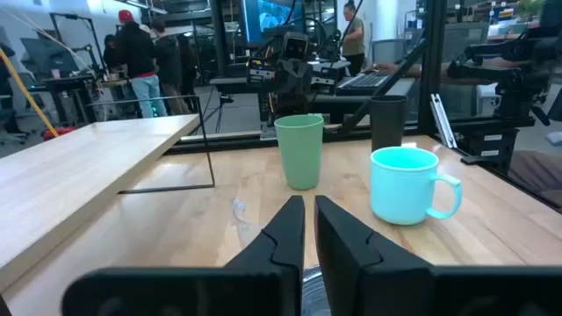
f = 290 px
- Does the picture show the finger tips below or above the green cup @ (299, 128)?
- Below.
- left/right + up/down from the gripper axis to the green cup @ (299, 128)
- 15 millimeters right; 53 millimeters down.
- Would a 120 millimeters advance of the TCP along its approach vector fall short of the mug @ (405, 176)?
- Yes.
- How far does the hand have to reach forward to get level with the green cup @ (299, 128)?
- 353 millimeters.
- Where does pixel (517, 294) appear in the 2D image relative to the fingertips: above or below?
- Below.
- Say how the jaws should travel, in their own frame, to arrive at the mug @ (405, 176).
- 141 millimeters right; 84 millimeters down; 229 millimeters forward.
